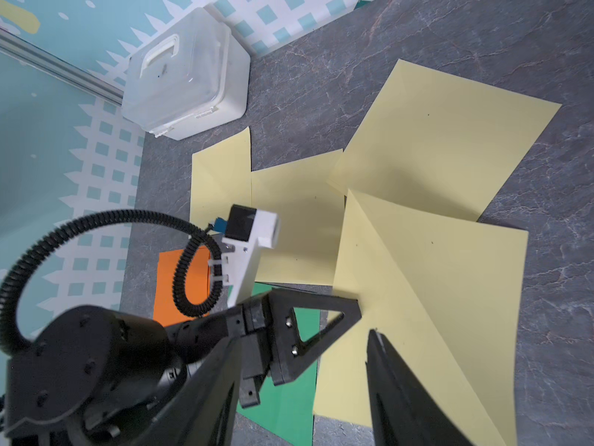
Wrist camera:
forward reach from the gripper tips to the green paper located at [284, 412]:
5.7in.
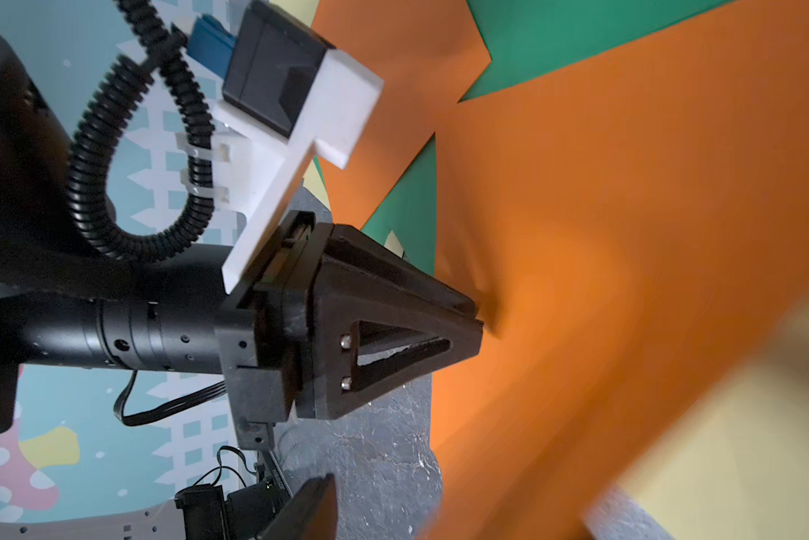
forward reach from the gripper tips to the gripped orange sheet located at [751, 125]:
2.0in.
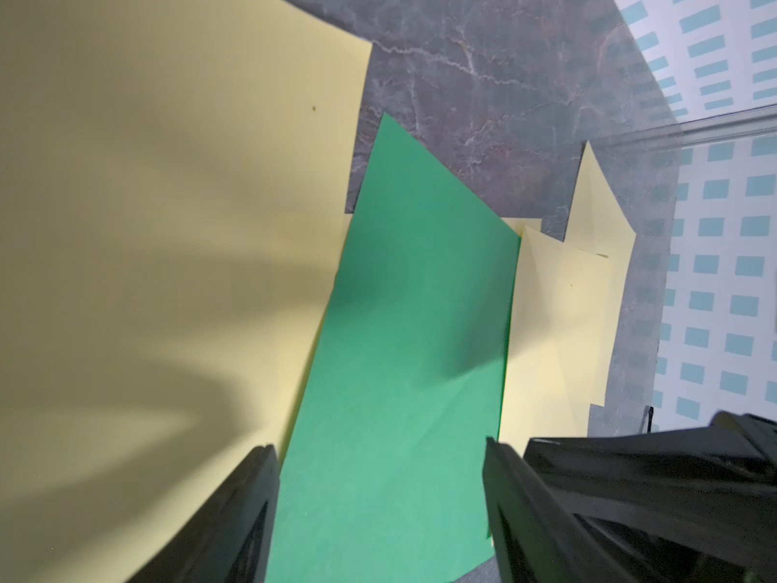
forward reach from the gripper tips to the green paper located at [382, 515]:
0.9in.
